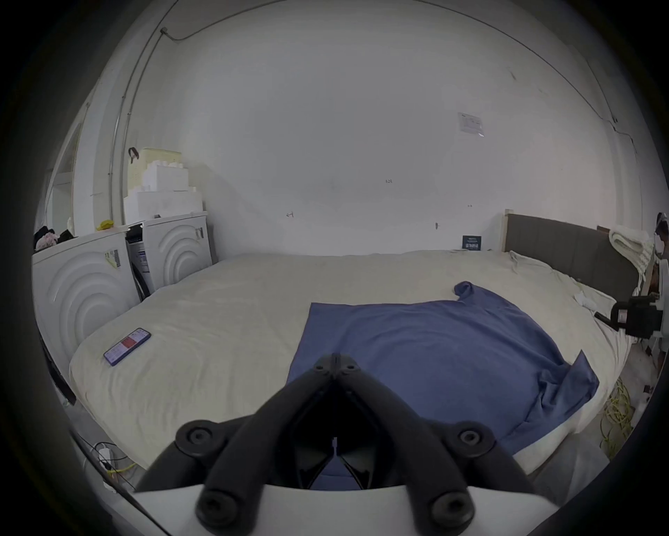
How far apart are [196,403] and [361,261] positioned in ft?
3.050

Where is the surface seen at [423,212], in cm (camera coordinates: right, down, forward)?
(58.3, -36.8, 118.6)

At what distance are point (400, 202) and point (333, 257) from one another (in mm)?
559

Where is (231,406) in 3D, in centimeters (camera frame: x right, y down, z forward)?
(-16.9, 22.4, 24.1)

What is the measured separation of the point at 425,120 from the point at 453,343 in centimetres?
136.2

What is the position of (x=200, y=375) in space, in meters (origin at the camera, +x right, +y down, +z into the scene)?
(-0.264, 0.209, 0.292)

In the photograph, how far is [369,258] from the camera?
3.555 feet

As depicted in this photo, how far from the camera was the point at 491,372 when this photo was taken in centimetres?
26.4

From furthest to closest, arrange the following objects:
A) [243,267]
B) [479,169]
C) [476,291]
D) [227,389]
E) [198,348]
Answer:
[479,169] → [243,267] → [476,291] → [198,348] → [227,389]

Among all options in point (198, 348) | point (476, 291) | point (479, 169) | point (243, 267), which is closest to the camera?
point (198, 348)

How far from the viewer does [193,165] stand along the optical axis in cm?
115.6

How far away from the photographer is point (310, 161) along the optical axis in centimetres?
113.5

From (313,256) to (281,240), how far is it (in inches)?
10.88

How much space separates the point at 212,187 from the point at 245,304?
114.6 centimetres

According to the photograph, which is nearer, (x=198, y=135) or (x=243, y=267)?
(x=243, y=267)

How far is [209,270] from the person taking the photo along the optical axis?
2.961 feet

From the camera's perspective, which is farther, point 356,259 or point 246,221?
point 246,221

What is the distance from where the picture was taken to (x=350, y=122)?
1.042 meters

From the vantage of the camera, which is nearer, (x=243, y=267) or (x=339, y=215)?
(x=243, y=267)

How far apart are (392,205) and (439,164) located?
448 millimetres

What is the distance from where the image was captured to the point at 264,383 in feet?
0.976

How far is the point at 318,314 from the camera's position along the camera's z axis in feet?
1.705

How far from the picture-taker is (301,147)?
111.0 centimetres
